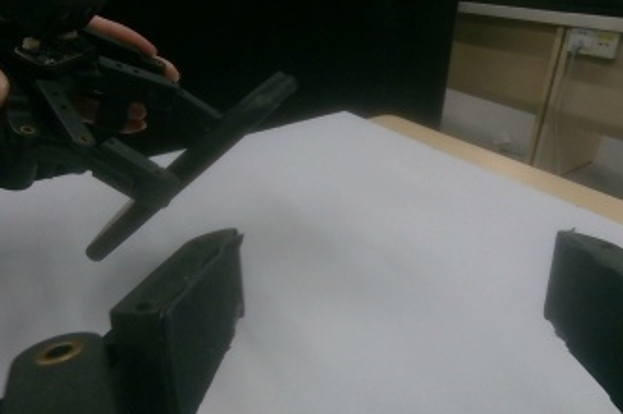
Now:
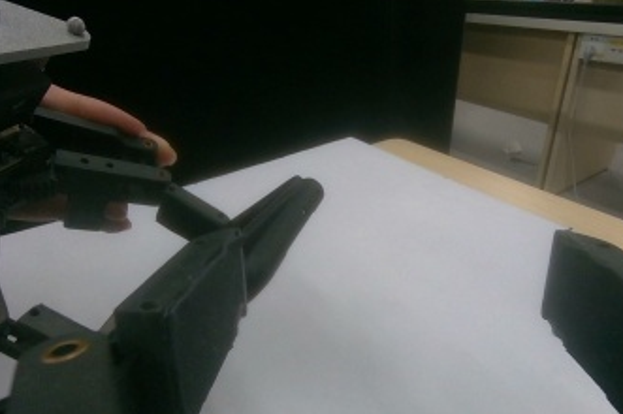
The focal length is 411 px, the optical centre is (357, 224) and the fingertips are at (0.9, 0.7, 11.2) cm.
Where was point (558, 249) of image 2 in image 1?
[507, 122]
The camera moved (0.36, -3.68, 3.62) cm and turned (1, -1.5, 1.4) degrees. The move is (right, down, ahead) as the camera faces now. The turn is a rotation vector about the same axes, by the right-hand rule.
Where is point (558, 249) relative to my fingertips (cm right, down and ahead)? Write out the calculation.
In image 1: (507, 122)
Lens distortion: small
Corrected for the turn = (507, 122) rotated by (-1, 1.5, -1.4) degrees = (516, 125)
Shift in y = 125 - 249 = -124 px
Pixels from centre = 125 - 224 = -99 px
Depth = (focal length · move down - pixels from centre · move ahead) / shift = (411 · (-3.68) - (-99) · 3.62) / (-124) = (-1512.48 - (-358.38)) / (-124) = -1154.1 / (-124) = 9.3 cm
Right of the camera = (x - centre x) · depth / focal length = (558 - 357) · 9.3 / 411 = 4.5 cm
Down from the camera = (y - centre y) · depth / focal length = (249 - 224) · 9.3 / 411 = 0.6 cm
From the fingertips = (right, down, depth) - fingertips = (4.5, 0.6, 9.3) - (0.9, 0.7, 11.2) = (3.6, -0.1, -1.9) cm
Between the fingers? maybe
